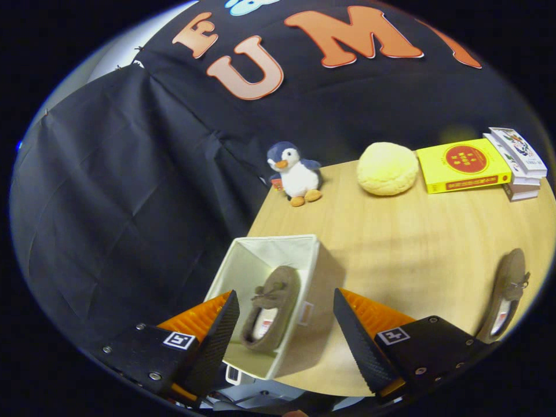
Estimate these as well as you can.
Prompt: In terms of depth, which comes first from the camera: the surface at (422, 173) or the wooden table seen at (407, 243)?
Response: The wooden table seen at (407, 243).

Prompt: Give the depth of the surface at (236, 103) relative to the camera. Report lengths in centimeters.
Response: Its depth is about 72.0 cm.

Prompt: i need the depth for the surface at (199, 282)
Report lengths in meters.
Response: That's 0.795 m.

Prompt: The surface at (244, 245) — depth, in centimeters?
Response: Looks like 39.0 cm.

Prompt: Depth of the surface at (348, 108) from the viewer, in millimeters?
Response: Close to 548 mm.

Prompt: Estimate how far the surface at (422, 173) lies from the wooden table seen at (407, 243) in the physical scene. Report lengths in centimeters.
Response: It's about 26.4 cm.

